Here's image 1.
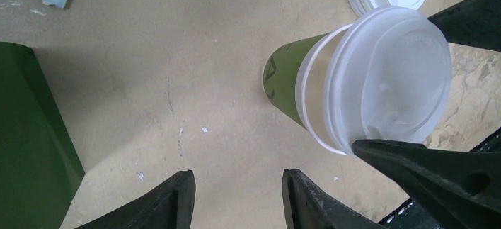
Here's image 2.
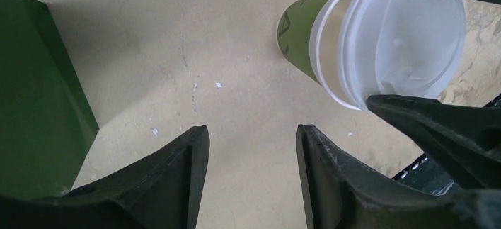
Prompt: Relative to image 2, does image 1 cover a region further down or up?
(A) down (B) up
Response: (B) up

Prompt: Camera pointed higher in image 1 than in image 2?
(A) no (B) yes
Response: (B) yes

